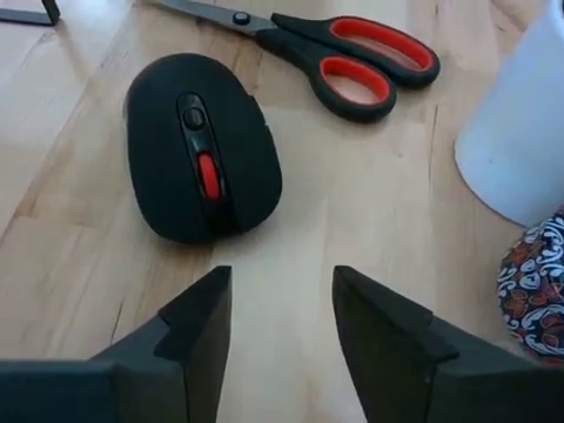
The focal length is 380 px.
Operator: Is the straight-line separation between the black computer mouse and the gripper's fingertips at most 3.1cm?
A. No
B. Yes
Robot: A
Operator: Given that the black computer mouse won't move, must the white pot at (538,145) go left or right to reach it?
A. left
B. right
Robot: A
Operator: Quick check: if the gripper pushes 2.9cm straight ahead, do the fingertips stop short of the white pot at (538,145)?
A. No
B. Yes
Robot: B
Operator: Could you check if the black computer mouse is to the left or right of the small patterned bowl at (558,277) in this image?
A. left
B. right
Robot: A
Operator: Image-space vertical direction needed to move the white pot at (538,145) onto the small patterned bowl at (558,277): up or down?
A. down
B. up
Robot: A
